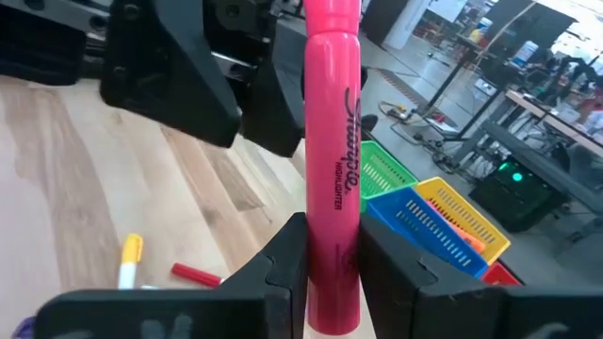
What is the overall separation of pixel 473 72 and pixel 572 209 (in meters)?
1.657

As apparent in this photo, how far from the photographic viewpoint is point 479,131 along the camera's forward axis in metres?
2.908

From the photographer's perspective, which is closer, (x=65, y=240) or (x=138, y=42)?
(x=138, y=42)

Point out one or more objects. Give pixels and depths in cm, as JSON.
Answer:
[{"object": "pink highlighter", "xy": [332, 179], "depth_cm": 8.9}]

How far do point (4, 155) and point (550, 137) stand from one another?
3560mm

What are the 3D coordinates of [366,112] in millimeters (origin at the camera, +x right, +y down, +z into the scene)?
(655, -606, 3134)

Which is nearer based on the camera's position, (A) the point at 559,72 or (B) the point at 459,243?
(B) the point at 459,243

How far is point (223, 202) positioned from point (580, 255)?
3548 millimetres

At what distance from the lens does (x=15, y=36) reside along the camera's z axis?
0.410ft

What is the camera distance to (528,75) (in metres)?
2.713

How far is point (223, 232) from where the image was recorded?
34.6 cm

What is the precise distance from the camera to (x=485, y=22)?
2.851 meters

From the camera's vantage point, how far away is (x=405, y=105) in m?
3.736

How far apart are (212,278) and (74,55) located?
218 mm

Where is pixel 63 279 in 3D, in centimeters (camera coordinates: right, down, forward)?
(-19.5, 8.8, 24.7)

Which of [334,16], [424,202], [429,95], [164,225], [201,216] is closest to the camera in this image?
[334,16]

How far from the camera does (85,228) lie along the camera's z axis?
0.284m

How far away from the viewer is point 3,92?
0.363 meters
